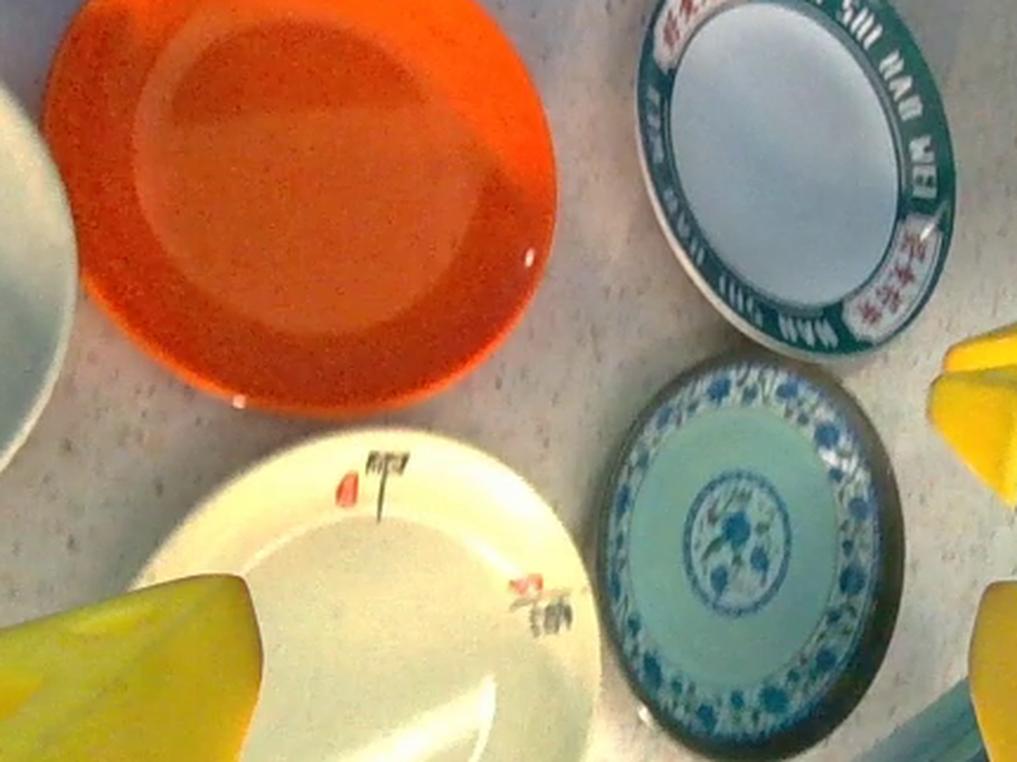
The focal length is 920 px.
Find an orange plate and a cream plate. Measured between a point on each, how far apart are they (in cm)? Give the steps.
Orange plate: at (298, 128), depth ≈ 28.2 cm
Cream plate: at (428, 623), depth ≈ 28.8 cm
Offset across the image ≈ 15.9 cm
Depth offset = 28.8 - 28.2 = 0.6 cm
Total distance = √(offset across the image² + depth offset²) = √(15.9² + 0.6²) = 15.9 cm
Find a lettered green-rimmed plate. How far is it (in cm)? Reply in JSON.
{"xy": [791, 116], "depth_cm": 39.6}
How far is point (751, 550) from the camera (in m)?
0.35
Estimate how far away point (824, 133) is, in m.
0.41
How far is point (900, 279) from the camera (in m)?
0.41
